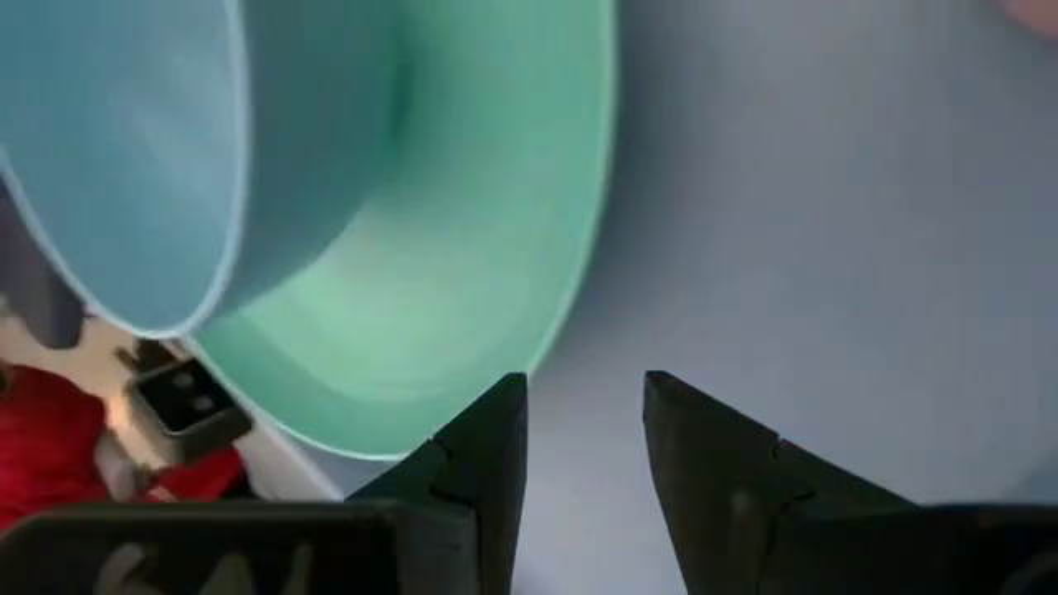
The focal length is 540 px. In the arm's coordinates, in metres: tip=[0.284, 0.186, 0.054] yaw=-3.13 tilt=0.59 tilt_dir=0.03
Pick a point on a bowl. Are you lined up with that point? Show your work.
Bowl: at (195, 108)
Going straight down, the gripper lands at: (680, 305)
Gap right in the image ≈ -0.160 m
Gap up in the image ≈ 0.053 m
Image right, in the arm's axes = (cos(yaw), sin(yaw)) = (cos(-3.13), sin(-3.13)) = (-1.000, -0.012)
Image up, in the arm's axes = (-sin(yaw), cos(yaw)) = (0.012, -1.000)
Move = gap right × image right + gap up × image up = -0.160 × (-1.000, -0.012) + 0.053 × (0.012, -1.000) = (0.161, -0.051) m
New position = tip + move = (0.284, 0.186) + (0.161, -0.051) = (0.445, 0.135) m
Distance to move = √(0.161² + (-0.051)²) = 0.169 m
Lined up (within 0.02 m)? 0.169 ≥ 0.02, so no
